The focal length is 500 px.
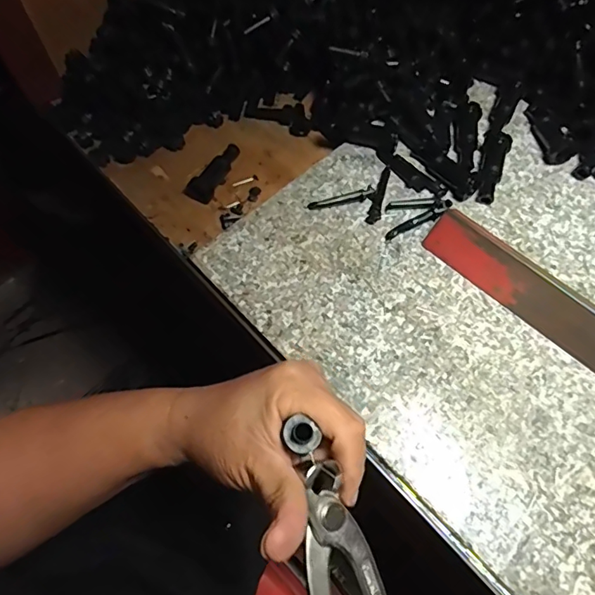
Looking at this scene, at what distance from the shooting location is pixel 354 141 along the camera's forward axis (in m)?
0.457

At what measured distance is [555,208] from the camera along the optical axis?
0.434m

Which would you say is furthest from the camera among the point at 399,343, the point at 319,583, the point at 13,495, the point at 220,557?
the point at 220,557

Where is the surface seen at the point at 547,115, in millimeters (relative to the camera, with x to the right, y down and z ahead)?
(237, -173, 464)

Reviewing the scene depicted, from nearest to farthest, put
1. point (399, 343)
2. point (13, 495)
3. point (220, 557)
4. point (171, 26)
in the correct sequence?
point (13, 495), point (399, 343), point (220, 557), point (171, 26)

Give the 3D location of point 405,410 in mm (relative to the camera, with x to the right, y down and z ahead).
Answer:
(77, 80, 354)

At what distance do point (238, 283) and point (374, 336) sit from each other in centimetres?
11.5

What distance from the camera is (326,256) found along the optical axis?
410 mm

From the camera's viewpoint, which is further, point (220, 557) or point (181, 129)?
point (181, 129)

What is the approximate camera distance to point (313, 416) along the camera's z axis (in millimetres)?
238

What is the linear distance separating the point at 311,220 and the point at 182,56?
217 millimetres

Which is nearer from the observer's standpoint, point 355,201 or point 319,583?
point 319,583

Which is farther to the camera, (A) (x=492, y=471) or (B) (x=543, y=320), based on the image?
(B) (x=543, y=320)

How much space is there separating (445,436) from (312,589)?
0.158 m

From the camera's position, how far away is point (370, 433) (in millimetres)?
347

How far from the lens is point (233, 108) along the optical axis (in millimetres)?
513

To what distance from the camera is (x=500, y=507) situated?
32.6 centimetres

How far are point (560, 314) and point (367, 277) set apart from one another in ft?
0.486

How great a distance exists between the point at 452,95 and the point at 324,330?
0.873 feet

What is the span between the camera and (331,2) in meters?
0.483

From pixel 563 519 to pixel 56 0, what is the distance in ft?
1.909

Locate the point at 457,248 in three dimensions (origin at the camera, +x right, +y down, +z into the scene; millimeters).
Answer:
(130, -40, 399)

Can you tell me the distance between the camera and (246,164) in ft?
1.589
